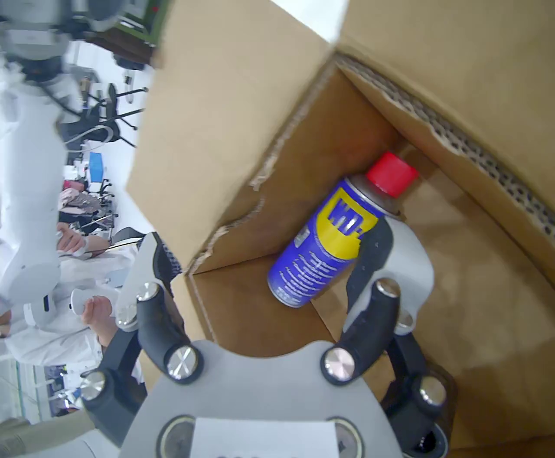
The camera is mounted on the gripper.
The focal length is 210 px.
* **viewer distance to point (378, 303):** 70 millimeters
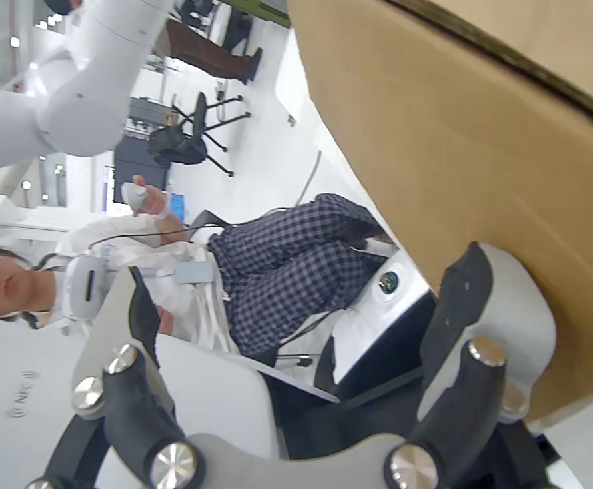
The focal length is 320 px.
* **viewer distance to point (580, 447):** 170 millimeters
